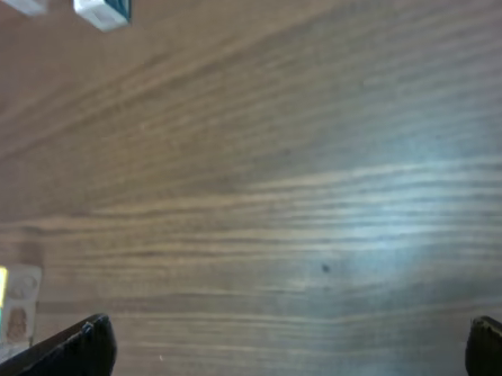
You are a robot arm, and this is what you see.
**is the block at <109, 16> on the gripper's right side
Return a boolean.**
false

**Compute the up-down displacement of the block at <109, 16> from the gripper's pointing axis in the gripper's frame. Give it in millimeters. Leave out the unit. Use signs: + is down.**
-86

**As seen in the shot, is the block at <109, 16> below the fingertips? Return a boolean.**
false

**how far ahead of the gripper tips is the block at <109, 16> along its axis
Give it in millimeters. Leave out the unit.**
266

